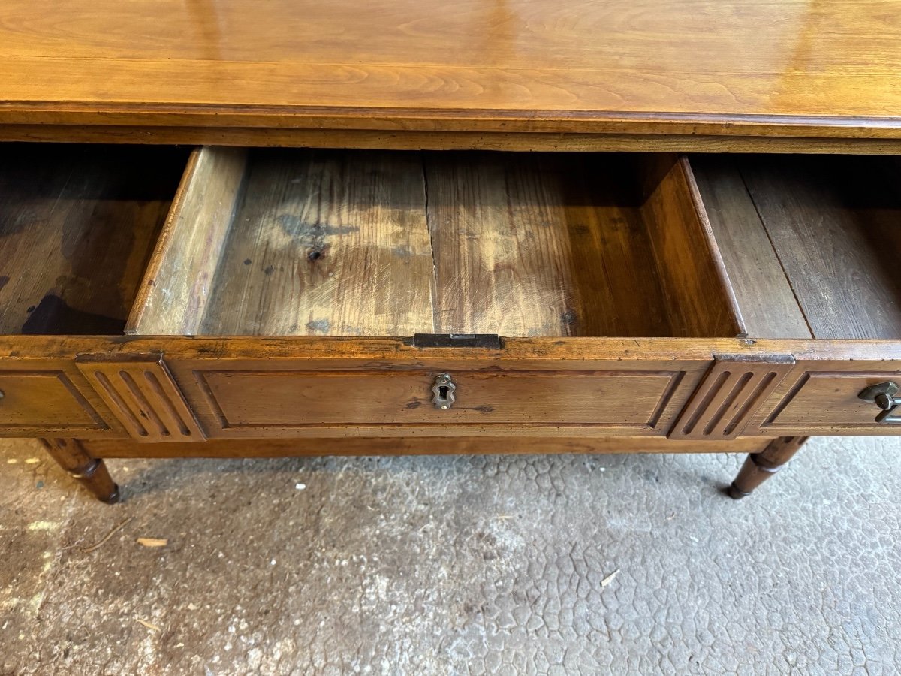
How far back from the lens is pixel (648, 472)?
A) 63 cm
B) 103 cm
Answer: B
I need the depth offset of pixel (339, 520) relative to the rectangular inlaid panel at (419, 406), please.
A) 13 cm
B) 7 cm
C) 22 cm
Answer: C
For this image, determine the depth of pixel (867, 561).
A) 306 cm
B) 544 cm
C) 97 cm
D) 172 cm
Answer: C
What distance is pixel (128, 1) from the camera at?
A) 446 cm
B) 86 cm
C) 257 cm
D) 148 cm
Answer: B
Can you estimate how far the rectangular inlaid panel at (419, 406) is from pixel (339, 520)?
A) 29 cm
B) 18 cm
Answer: A
